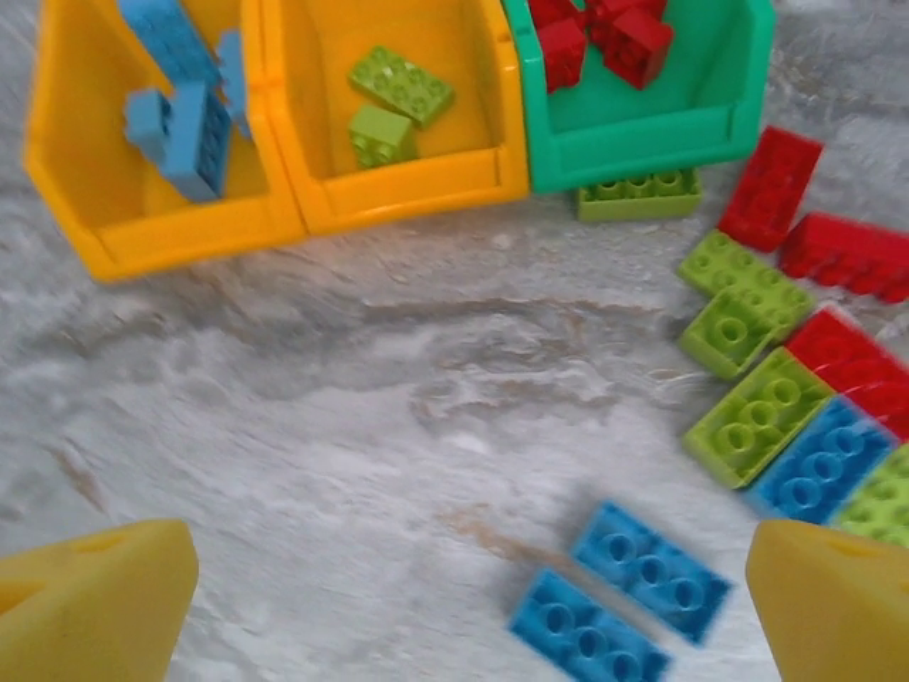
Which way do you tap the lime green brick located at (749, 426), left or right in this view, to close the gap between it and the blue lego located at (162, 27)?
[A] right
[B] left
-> [B]
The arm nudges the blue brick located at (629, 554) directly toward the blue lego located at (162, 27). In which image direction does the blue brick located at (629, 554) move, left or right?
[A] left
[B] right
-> [A]
